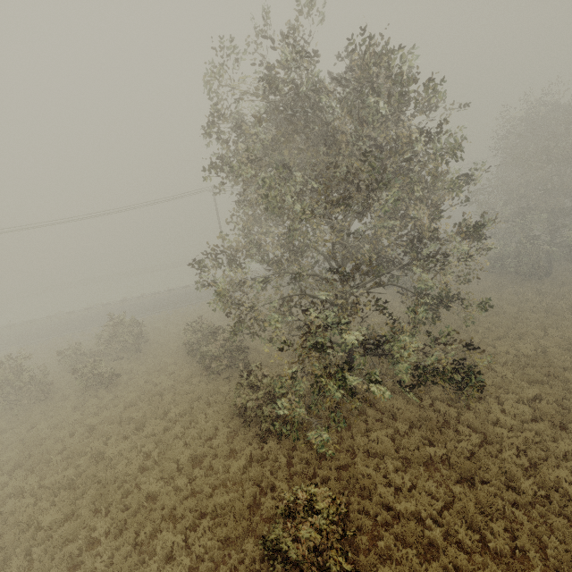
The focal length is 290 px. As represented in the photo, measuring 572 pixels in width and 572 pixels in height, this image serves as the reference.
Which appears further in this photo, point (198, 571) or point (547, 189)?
point (547, 189)

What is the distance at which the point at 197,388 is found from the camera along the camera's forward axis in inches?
631

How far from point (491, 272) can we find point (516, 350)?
1529 centimetres

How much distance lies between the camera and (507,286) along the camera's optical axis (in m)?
23.4

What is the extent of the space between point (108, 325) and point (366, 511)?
19.9 m

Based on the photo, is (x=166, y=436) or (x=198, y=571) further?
(x=166, y=436)

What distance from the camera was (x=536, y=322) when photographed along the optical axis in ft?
58.9

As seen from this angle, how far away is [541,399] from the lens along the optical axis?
40.1 ft

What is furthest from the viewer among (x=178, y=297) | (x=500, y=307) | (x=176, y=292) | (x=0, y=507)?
(x=176, y=292)

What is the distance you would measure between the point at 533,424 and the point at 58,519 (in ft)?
57.3

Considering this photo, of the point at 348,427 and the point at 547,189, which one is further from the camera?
the point at 547,189

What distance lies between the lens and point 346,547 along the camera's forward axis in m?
7.80

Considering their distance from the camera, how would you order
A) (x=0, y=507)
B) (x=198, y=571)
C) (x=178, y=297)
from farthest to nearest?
(x=178, y=297) > (x=0, y=507) > (x=198, y=571)

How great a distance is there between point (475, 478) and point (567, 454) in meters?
3.23

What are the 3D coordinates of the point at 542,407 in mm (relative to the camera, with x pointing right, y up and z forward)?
(9925, -4694, 11086)

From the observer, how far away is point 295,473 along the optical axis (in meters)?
10.5

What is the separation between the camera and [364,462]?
10.3 metres

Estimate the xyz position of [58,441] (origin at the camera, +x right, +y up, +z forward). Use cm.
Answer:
(-1123, -766, 1412)

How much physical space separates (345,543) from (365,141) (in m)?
11.4

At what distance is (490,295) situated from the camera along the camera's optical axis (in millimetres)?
22625

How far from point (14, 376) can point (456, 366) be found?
23129mm

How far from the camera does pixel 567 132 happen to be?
2059 centimetres
